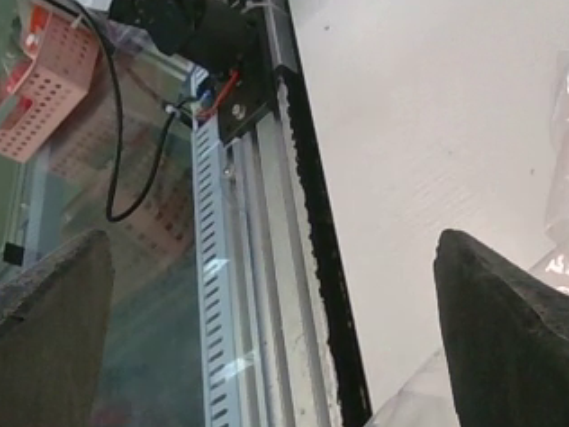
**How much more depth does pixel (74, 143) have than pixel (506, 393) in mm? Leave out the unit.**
840

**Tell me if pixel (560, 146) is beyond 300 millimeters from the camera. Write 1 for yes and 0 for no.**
1

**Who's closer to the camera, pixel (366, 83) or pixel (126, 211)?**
pixel (366, 83)

